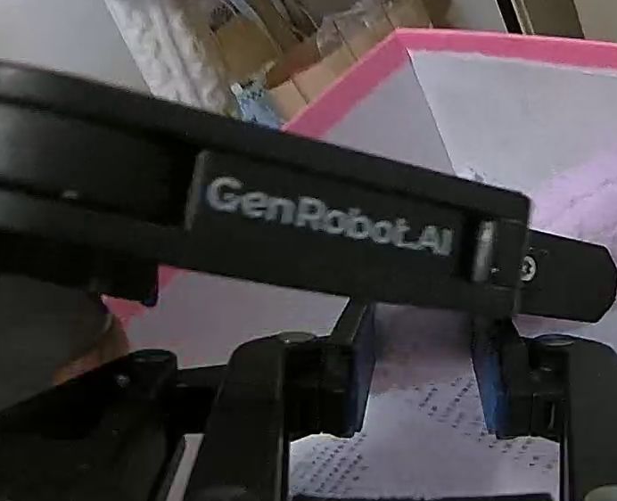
**The point at 441,1 vs the point at 494,342: how much deeper into the scene is the first?**
The point at 441,1 is farther from the camera than the point at 494,342 by 1.135 meters.

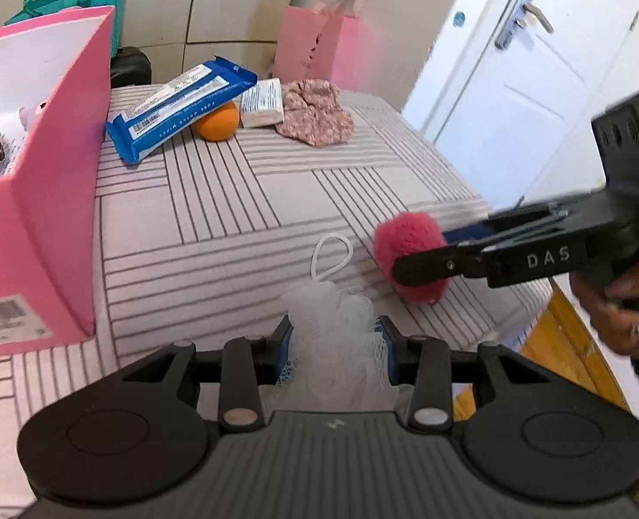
**The point at 195,72 vs the point at 89,358: how much deeper into the scene is the first?**
The point at 195,72 is farther from the camera than the point at 89,358 by 0.119 meters.

